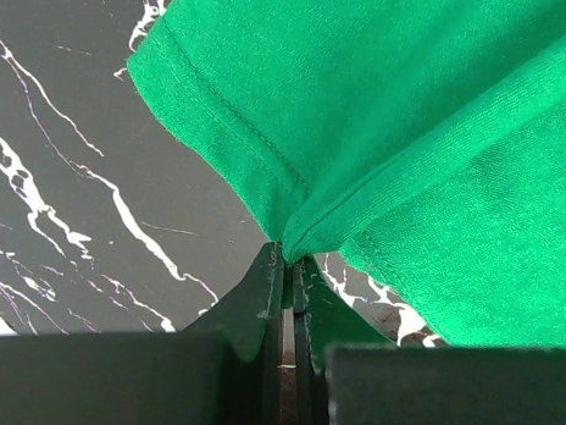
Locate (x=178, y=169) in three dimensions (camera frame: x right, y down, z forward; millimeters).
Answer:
(-39, -16, 178)

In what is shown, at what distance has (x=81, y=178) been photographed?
0.649ft

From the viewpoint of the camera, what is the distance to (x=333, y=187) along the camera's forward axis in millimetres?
133

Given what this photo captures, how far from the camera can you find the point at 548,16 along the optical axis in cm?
11.0

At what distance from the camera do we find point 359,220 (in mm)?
134

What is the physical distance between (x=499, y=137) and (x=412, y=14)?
1.51 inches

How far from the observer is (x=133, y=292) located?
230 millimetres

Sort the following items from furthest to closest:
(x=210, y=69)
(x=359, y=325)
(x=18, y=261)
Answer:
(x=18, y=261) → (x=210, y=69) → (x=359, y=325)

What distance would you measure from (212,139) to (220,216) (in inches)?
1.81

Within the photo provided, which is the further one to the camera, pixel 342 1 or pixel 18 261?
pixel 18 261

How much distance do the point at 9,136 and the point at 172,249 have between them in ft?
0.269

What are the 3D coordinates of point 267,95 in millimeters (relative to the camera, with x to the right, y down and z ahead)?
(-4, -34, 136)

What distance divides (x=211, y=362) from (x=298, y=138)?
109mm

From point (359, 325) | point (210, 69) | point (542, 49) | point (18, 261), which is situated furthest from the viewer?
point (18, 261)

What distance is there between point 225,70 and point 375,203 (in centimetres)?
5.7

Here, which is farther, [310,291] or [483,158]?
[483,158]

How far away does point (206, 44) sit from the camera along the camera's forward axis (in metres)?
0.135

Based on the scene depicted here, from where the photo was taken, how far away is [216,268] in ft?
0.659

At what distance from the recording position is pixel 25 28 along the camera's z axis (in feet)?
0.542

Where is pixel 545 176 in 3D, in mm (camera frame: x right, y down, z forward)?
(71, -10, 125)

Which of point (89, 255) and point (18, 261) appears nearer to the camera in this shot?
point (89, 255)

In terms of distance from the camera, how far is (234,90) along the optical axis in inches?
5.40
